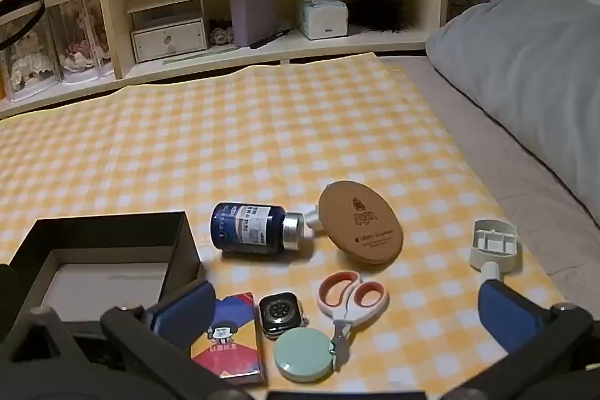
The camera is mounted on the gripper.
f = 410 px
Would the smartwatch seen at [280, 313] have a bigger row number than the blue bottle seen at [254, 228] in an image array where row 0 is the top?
yes
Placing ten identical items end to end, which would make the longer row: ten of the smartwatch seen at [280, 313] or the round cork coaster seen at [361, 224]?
the round cork coaster
